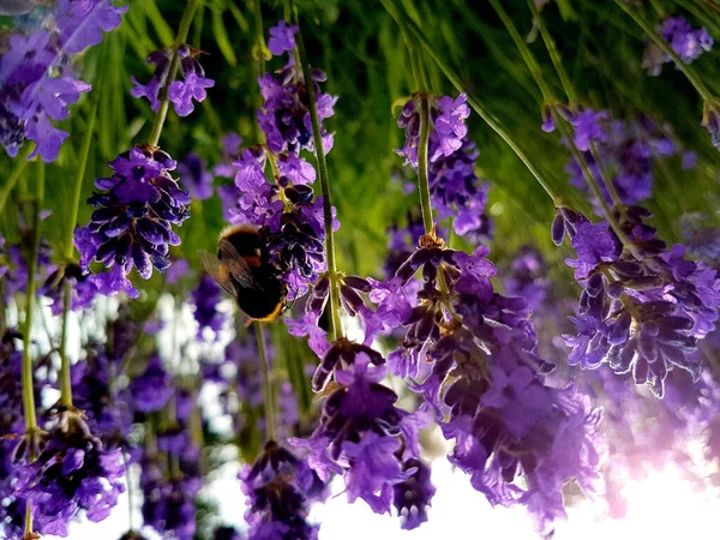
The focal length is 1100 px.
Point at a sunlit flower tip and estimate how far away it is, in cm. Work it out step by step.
Position in the image: (135, 214)
Endpoints: (111, 267), (161, 150)
Size in pixels = √((161 - 111)² + (267 - 150)²) = 127 px
Real size ≈ 2.0 cm
Depth = focal length · real size / size in pixels = 1100 · 2.0 / 127 = 17.3 cm
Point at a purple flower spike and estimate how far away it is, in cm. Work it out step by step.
Position in the image: (178, 87)
Endpoints: (132, 88), (214, 81)
Size in pixels = √((214 - 132)² + (88 - 81)²) = 82 px
Real size ≈ 1.4 cm
Depth = focal length · real size / size in pixels = 1100 · 1.4 / 82 = 18.8 cm
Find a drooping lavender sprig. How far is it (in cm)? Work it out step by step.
Position in the image: (491, 384)
Endpoints: (414, 252), (563, 514)
Size in pixels = √((563 - 414)² + (514 - 252)²) = 301 px
Real size ≈ 4.3 cm
Depth = focal length · real size / size in pixels = 1100 · 4.3 / 301 = 15.7 cm
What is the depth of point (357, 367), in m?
0.160
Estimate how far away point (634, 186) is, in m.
0.285
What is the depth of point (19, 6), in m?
0.164
